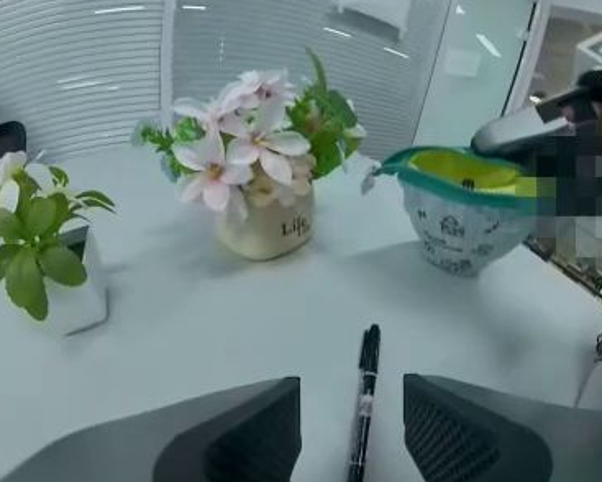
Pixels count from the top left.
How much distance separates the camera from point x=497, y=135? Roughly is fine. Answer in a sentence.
It's about 0.15m away.
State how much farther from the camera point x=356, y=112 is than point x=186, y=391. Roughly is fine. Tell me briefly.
0.81m more distance.
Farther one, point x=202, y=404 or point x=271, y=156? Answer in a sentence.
It would be point x=271, y=156.
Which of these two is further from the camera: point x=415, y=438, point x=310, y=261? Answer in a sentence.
The more distant is point x=310, y=261.
